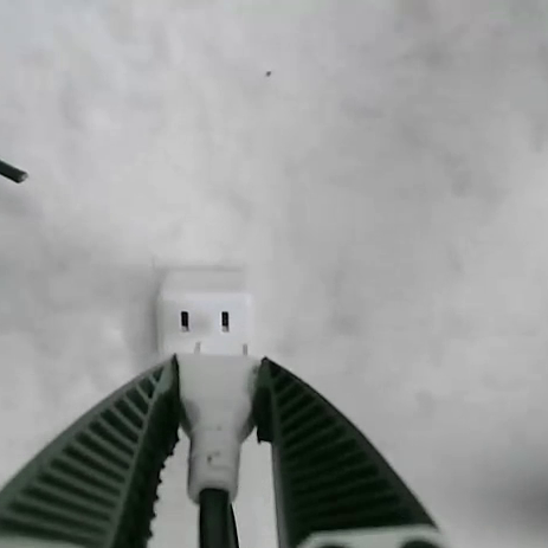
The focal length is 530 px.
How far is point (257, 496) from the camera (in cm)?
21.2
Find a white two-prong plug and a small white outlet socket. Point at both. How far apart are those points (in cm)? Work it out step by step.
White two-prong plug: pixel (214, 410), depth ≈ 11.8 cm
Small white outlet socket: pixel (202, 297), depth ≈ 16.8 cm
Gap across the image ≈ 2.3 cm
Depth gap = 16.8 − 11.8 = 5.0 cm
Straight-line distance = √(gap across the image² + depth gap²) = √(2.3² + 5.0²) = 5.5 cm
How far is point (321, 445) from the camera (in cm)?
9.9
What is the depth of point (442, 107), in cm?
14.7
